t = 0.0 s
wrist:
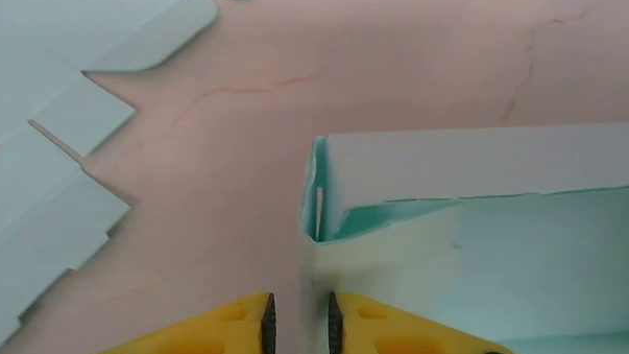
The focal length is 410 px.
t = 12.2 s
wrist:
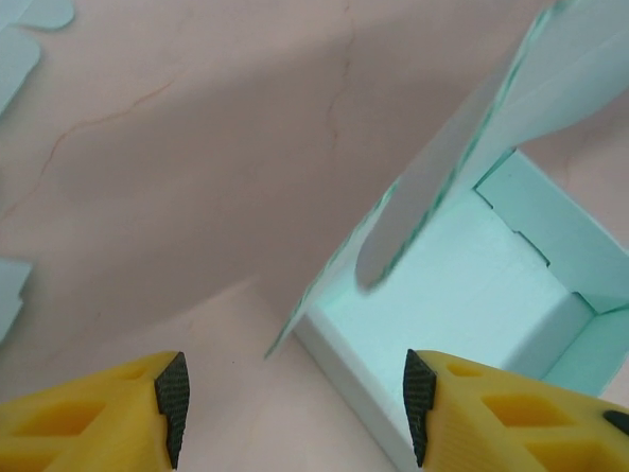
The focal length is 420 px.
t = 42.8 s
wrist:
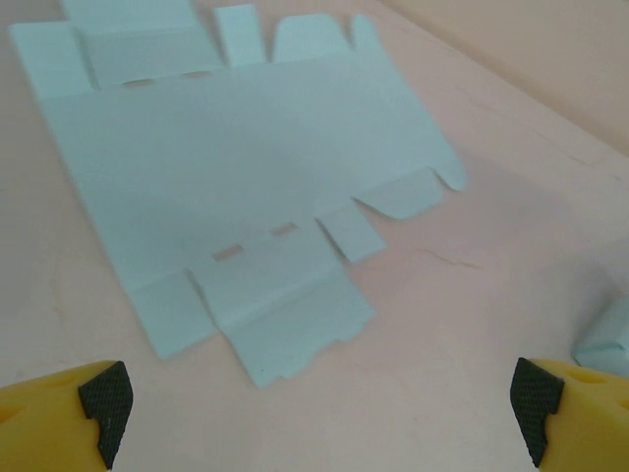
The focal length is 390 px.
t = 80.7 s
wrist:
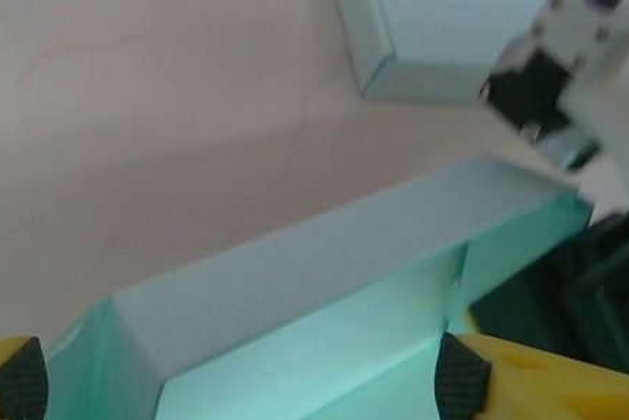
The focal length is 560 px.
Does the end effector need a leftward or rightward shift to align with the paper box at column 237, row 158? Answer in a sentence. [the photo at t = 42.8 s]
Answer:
Measured against the claw, the paper box at column 237, row 158 lies left.
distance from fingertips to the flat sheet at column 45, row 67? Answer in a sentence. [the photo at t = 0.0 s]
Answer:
From the fingertips, the distance to the flat sheet at column 45, row 67 comes to 22.0cm.
